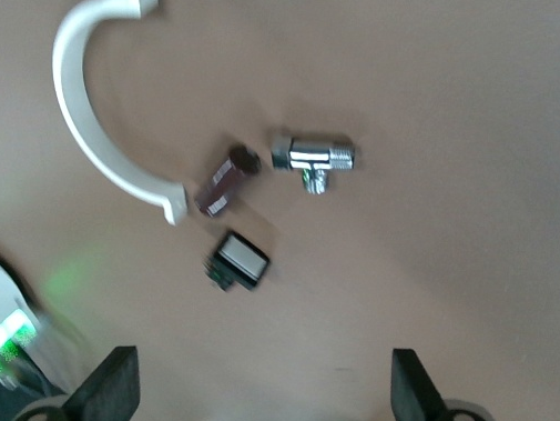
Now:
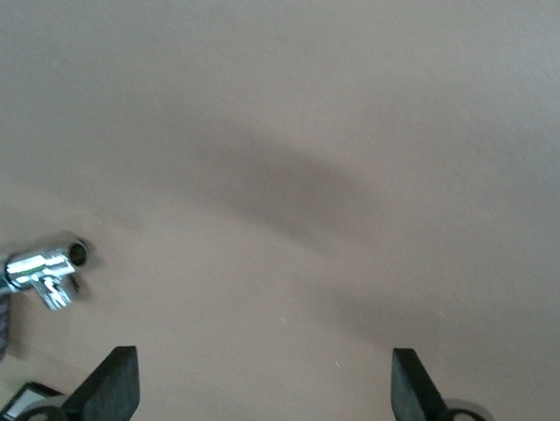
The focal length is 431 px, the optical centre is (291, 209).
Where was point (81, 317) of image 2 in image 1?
[312, 198]
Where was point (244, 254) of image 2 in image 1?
[488, 197]
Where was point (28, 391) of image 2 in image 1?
[232, 237]
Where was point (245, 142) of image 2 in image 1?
[549, 122]
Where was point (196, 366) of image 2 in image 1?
[391, 258]
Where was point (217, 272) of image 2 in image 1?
[456, 203]
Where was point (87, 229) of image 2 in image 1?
[363, 138]
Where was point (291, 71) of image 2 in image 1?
out of view
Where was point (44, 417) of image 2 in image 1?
on the gripper
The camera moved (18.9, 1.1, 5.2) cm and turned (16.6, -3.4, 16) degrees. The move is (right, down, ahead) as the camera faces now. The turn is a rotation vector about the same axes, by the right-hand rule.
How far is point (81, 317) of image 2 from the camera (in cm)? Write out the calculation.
Match in image 1: (312, 198)
Lens distortion: small
Without the rotation = (312, 198) rotated by (-16.6, 3.4, -16) degrees = (353, 315)
Parallax in x = 353 - 81 = 272 px
Pixels from centre = 353 - 291 = 62 px
Depth = (focal length * move right - pixels from centre * move ahead) / parallax = (431 * 18.9 - 62 * 5.2) / 272 = (8145.9 - 322.4) / 272 = 7823.5 / 272 = 28.8 cm
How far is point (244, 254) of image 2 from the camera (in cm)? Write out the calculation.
Match in image 1: (488, 197)
Lens distortion: small
Without the rotation = (488, 197) rotated by (-16.6, 3.4, -16) degrees = (529, 263)
Parallax in x = 529 - 244 = 285 px
Pixels from centre = 529 - 291 = 238 px
Depth = (focal length * move right - pixels from centre * move ahead) / parallax = (431 * 18.9 - 238 * 5.2) / 285 = (8145.9 - 1237.6) / 285 = 6908.3 / 285 = 24.2 cm
